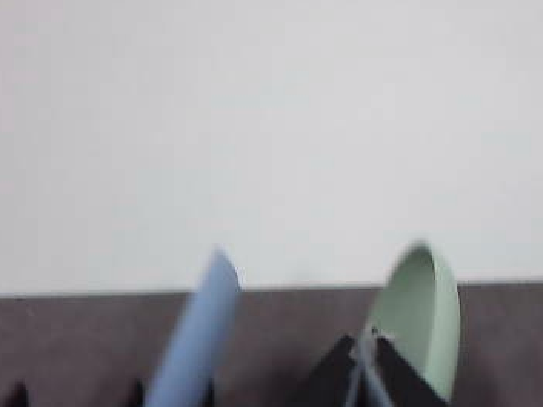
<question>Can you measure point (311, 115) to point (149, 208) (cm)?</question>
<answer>21.7</answer>
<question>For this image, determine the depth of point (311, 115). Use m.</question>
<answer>0.768</answer>
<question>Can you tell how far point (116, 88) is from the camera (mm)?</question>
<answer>777</answer>
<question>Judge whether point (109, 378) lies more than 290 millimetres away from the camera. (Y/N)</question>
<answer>Y.</answer>
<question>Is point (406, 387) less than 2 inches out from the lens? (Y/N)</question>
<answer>N.</answer>
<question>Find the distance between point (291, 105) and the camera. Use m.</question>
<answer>0.766</answer>
